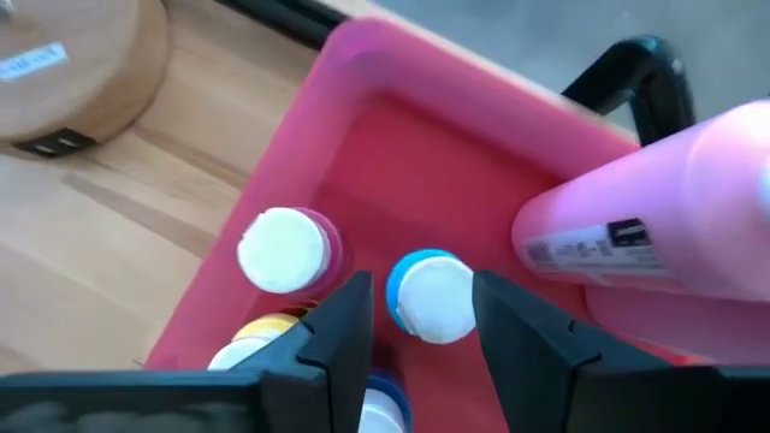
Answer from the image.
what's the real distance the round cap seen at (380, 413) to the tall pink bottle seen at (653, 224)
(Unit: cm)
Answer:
About 9.5 cm.
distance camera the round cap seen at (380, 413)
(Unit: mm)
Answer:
117 mm, roughly.
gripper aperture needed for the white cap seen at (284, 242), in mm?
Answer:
I'd estimate 26 mm.
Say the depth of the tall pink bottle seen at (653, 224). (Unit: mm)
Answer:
Maybe 105 mm.
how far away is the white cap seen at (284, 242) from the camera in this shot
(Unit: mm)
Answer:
It's about 123 mm away.
